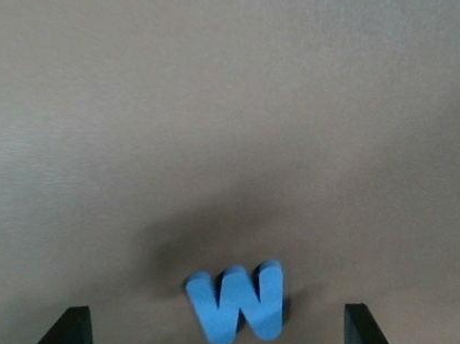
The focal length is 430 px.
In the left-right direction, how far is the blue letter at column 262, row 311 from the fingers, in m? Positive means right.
0.017
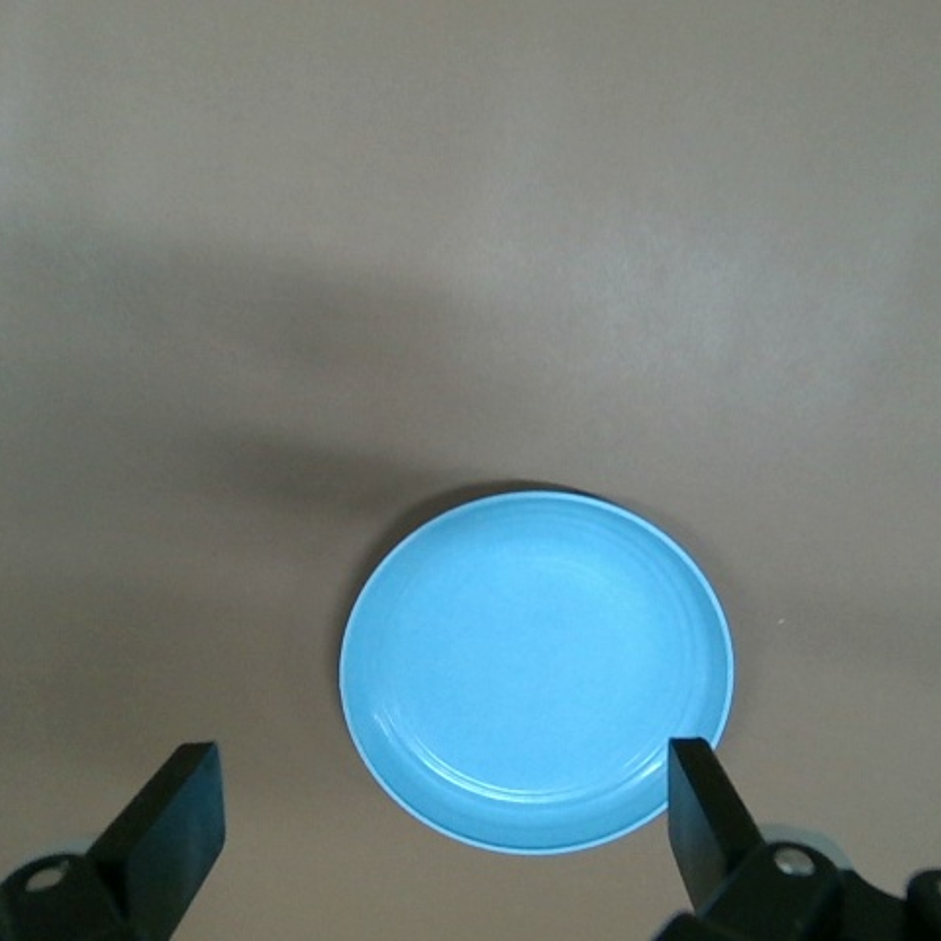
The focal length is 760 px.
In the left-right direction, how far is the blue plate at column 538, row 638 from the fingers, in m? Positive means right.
0.035
